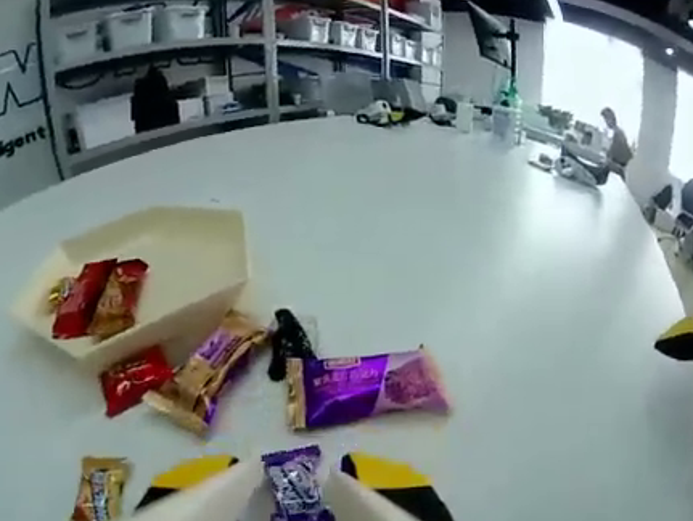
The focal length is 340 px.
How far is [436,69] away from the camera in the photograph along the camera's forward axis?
157.75 inches

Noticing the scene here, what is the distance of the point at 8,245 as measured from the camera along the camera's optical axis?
32.3 centimetres

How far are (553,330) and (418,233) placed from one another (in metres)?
0.164

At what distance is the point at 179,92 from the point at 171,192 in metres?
2.260

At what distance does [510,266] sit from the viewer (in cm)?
29.9

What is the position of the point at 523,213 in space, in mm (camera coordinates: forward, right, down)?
(436, 254, -74)

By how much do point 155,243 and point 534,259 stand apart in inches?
14.94

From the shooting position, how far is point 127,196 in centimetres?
44.8

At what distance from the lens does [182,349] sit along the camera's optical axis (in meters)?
0.178

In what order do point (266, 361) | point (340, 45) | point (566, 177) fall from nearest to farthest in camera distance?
point (266, 361), point (566, 177), point (340, 45)

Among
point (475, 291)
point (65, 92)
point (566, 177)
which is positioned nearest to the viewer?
point (475, 291)

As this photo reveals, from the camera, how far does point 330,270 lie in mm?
269

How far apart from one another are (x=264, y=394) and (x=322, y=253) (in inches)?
6.07

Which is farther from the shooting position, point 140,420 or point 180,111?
point 180,111

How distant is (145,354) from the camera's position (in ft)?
0.530

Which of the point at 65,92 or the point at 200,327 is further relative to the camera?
the point at 65,92

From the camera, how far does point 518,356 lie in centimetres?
19.7

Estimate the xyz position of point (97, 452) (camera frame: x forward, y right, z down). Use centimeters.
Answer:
(11.4, -12.1, 9.3)

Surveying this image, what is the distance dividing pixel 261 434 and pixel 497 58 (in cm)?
209.8

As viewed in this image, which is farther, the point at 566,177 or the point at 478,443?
the point at 566,177

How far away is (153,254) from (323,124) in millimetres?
901

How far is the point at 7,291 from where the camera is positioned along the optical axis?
0.222 meters

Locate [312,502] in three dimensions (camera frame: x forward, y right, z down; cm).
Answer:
(11.0, -1.0, 9.6)
